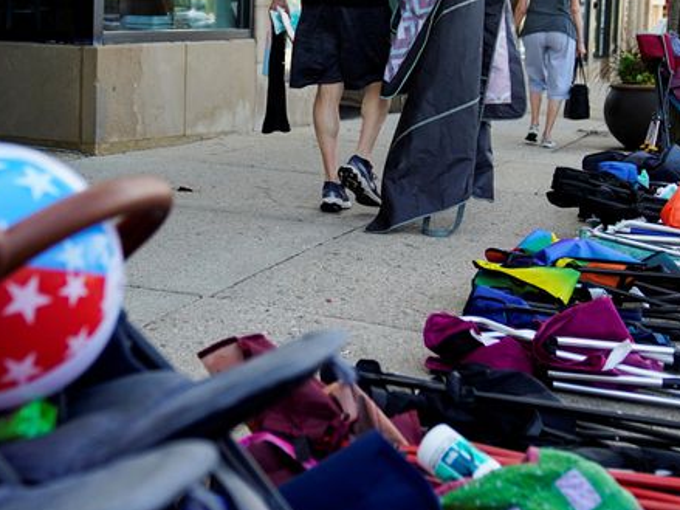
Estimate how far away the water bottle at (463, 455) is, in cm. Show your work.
Edges: (425, 433), (484, 476)
True size: about 15.6 cm
Apparent size = sqrt((484 - 425)^2 + (476 - 433)^2) = 73 px
Focal length: about 1350 px
Distance from the camera = focal length * true size / apparent size = 1350 * 15.6 / 73 = 288.5 cm
